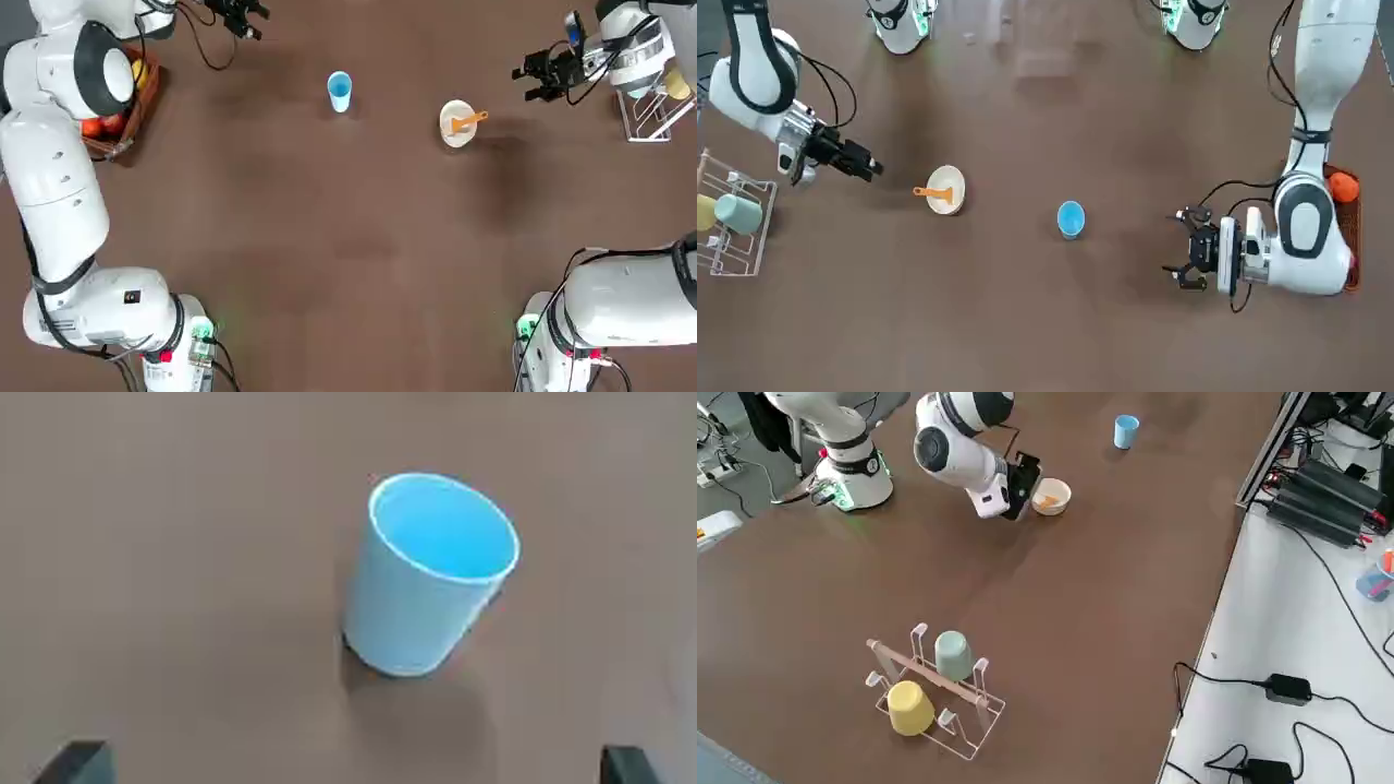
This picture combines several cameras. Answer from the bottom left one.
the blue cup near x=425, y=582 forward separation from the fingertips along the gripper's axis	216 mm
L/R offset from the gripper to the blue cup near x=425, y=582	13 mm right
